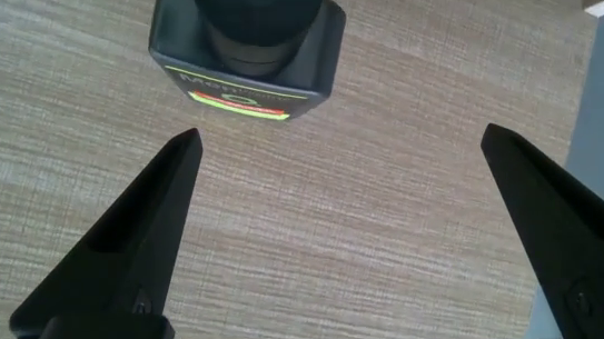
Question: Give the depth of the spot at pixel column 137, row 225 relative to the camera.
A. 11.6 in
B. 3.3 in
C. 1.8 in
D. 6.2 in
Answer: B

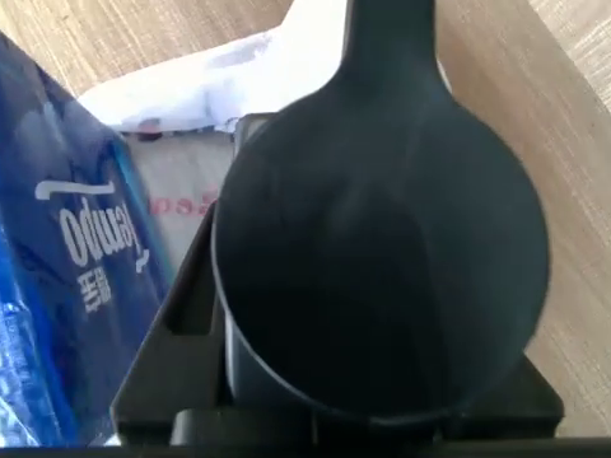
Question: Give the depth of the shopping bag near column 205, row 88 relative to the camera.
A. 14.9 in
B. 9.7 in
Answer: B

